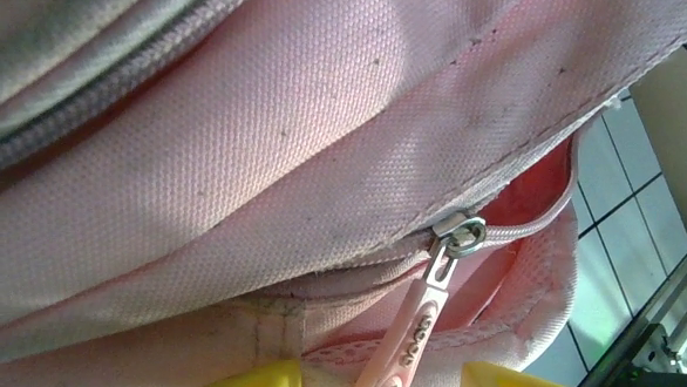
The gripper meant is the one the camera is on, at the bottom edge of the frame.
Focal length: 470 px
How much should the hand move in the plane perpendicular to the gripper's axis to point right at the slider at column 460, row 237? right: 1.6 cm, up: 2.8 cm
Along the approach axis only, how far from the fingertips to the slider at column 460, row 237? 1.0 cm
